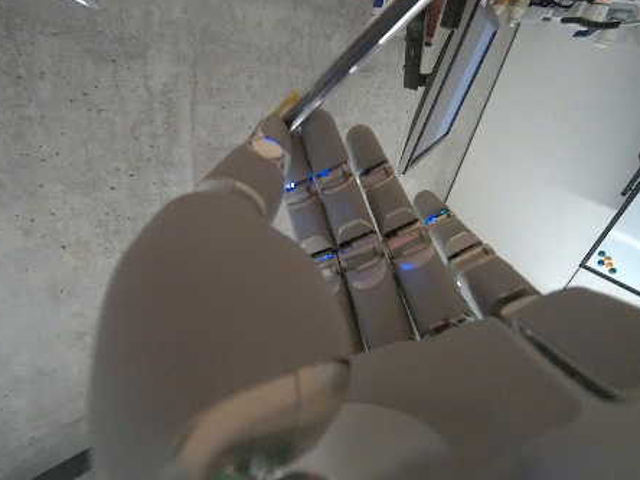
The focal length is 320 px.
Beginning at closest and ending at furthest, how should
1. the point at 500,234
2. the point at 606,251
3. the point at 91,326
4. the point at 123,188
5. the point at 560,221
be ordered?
the point at 123,188 < the point at 91,326 < the point at 606,251 < the point at 560,221 < the point at 500,234

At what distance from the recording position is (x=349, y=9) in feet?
3.676

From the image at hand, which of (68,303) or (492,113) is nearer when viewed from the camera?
(68,303)

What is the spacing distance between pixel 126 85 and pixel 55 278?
0.511m

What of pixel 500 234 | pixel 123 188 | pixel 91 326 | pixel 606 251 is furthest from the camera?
pixel 500 234

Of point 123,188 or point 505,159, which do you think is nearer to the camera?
point 123,188

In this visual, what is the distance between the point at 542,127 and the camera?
5.957ft

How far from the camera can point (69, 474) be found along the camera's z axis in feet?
3.538

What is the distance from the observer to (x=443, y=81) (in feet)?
2.491

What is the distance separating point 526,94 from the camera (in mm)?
1854

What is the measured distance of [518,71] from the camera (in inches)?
73.51

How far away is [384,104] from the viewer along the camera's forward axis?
144.2cm

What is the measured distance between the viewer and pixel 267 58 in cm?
99.4

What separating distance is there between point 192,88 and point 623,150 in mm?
1898

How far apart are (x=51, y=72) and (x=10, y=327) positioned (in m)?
0.616

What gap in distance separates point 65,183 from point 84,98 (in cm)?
19.5

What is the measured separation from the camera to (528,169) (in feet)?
6.243

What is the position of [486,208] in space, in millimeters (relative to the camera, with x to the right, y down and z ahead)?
(1057, -180, 2114)

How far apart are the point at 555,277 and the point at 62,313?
2.334 meters

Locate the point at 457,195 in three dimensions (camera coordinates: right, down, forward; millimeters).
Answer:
(934, -274, 2258)

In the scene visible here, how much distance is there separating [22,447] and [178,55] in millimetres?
1233

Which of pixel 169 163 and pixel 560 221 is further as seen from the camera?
pixel 560 221

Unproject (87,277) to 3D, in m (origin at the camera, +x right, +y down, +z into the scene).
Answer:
(-0.678, 0.101, 0.890)
